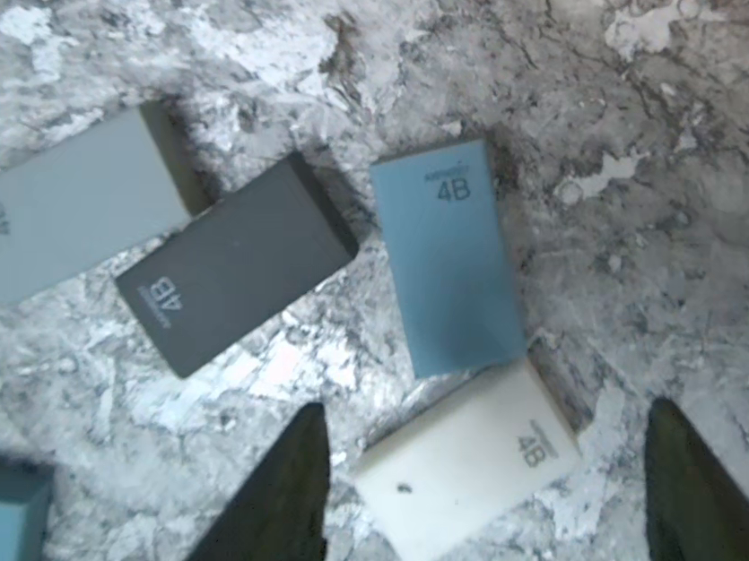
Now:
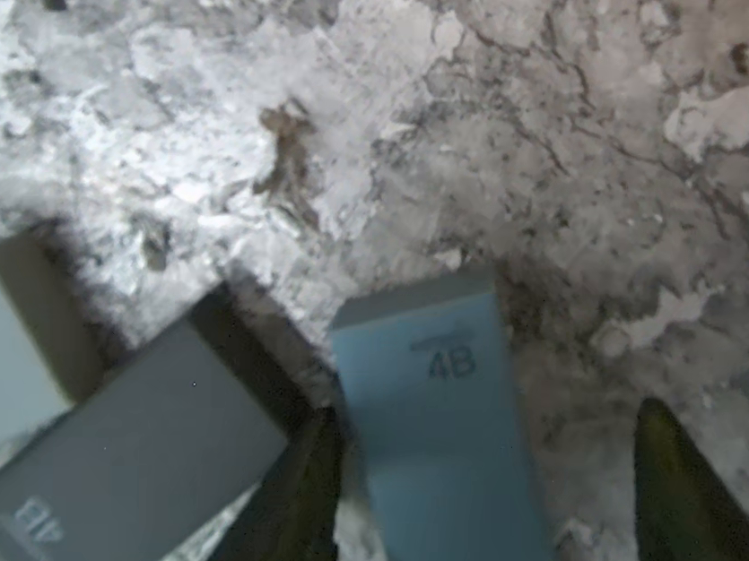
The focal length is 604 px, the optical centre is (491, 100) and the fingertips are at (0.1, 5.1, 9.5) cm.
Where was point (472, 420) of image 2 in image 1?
[467, 234]
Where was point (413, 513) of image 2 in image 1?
[426, 306]
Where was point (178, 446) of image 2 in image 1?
[264, 247]
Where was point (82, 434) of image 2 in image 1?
[198, 236]
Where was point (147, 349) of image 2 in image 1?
[238, 191]
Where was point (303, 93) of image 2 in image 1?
[352, 8]
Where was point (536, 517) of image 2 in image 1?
[515, 317]
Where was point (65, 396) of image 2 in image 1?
[187, 211]
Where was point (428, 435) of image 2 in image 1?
[436, 245]
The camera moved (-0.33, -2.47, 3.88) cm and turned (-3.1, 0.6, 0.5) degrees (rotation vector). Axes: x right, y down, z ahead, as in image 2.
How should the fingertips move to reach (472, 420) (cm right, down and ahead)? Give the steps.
In image 1: (467, 234)
Lens distortion: small
Corrected for the turn = (467, 234) rotated by (3.1, -0.6, -0.5) degrees = (462, 200)
Disparity in y = 200 - 420 = -220 px
Pixels from centre = 200 - 100 = 100 px
Depth = (focal length * move down - pixels from centre * move ahead) / disparity = (604 * (-2.47) - 100 * 3.88) / (-220) = (-1491.88 - 388) / (-220) = -1879.88 / (-220) = 8.5 cm
Right of the camera: about -0.3 cm
Down from the camera: about 4.2 cm
From the fingertips = (right, down, depth) - fingertips = (-0.3, 4.2, 8.5) - (0.1, 5.1, 9.5) = (-0.4, -0.9, -1.0) cm
Between the fingers? maybe
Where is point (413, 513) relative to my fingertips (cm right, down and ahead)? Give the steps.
In image 1: (426, 306)
Lens distortion: small
Corrected for the turn = (426, 306) rotated by (3.1, -0.6, -0.5) degrees = (422, 271)
Disparity in y = 271 - 513 = -242 px
Pixels from centre = 271 - 100 = 171 px
Depth = (focal length * move down - pixels from centre * move ahead) / disparity = (604 * (-2.47) - 171 * 3.88) / (-242) = (-1491.88 - 663.48) / (-242) = -2155.36 / (-242) = 8.9 cm
Right of the camera: about -1.2 cm
Down from the camera: about 5.7 cm
From the fingertips = (right, down, depth) - fingertips = (-1.2, 5.7, 8.9) - (0.1, 5.1, 9.5) = (-1.3, 0.6, -0.6) cm
Between the fingers? yes
